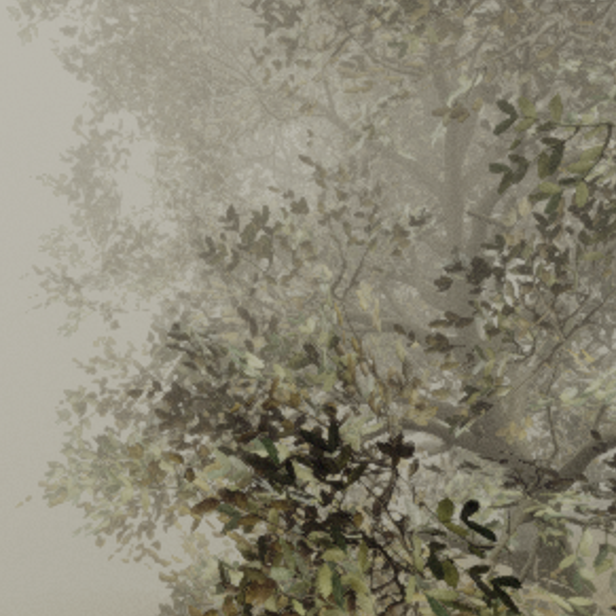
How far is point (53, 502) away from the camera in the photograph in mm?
7889

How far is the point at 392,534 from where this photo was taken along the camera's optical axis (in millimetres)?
4160

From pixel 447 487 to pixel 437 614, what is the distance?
709 cm

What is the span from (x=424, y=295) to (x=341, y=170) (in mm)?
4086

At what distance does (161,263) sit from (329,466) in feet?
33.5

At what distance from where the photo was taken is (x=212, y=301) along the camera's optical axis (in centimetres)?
1026

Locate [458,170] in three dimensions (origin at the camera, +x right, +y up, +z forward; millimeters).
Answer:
(1993, 1906, 9146)

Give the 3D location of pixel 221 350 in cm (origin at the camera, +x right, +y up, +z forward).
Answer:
(-72, -31, 547)

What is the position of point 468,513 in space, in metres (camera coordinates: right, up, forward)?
(0.77, -0.98, 3.50)

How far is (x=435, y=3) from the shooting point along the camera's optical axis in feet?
18.4

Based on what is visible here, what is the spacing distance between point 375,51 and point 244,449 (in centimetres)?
499

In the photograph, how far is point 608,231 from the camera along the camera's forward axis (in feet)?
19.8

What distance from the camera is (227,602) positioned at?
3.96 meters

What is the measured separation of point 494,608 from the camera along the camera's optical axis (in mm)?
4385

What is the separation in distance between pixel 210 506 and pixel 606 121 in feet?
11.1

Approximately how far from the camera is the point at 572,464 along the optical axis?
8.06 meters

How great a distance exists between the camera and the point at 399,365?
46.1 feet
